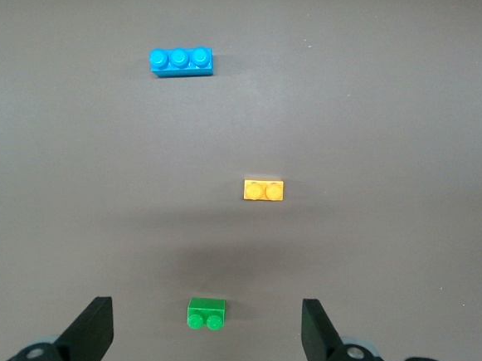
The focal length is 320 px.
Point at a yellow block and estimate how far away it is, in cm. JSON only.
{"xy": [264, 190], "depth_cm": 51.1}
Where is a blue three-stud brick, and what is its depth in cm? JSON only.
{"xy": [181, 62], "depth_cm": 48.4}
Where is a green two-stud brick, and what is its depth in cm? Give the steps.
Pixel: (207, 313)
Opposite edges: (186, 312), (225, 314)
Span in pixels = sqrt((225 - 186)**2 + (314 - 312)**2) = 39 px
Physical span ~ 6.4 cm
Distance from the camera = focal length * physical span / span in pixels = 320 * 6.4 / 39 = 52.5 cm
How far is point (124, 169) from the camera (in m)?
0.550
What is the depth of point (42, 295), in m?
0.581
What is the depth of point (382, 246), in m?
0.564
